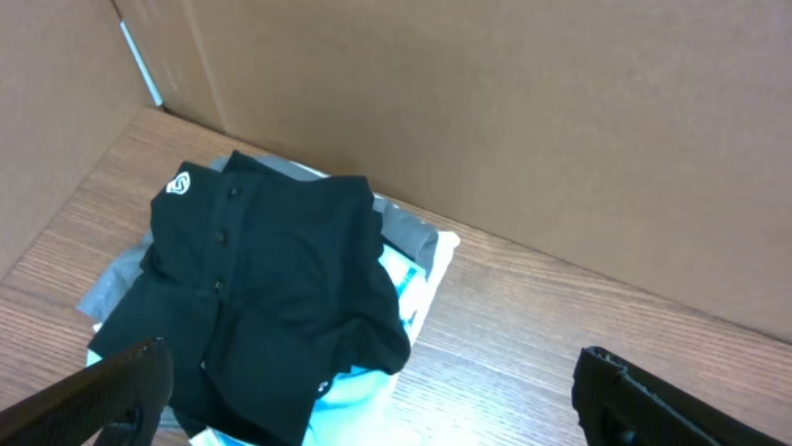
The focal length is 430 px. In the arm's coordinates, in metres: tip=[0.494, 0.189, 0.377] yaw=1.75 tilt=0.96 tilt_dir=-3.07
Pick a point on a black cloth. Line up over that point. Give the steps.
Black cloth: pixel (262, 293)
Going straight down, the gripper lands at: (317, 418)
Gap right in the picture: about -0.051 m
Gap up in the picture: about 0.087 m
Picture right, in the arm's axes = (cos(yaw), sin(yaw)) = (cos(1.75), sin(1.75)) = (-0.178, 0.984)
Picture up, in the arm's axes = (-sin(yaw), cos(yaw)) = (-0.984, -0.178)
Move = gap right * picture right + gap up * picture up = -0.051 * (-0.178, 0.984) + 0.087 * (-0.984, -0.178) = (-0.077, -0.066) m
Goal = tip + move = (0.494, 0.189) + (-0.077, -0.066) = (0.417, 0.123) m
Length of the move = sqrt((-0.077)^2 + (-0.066)^2) = 0.101 m
Lined up before the move (within 0.02 m)? 0.101 >= 0.02, so no
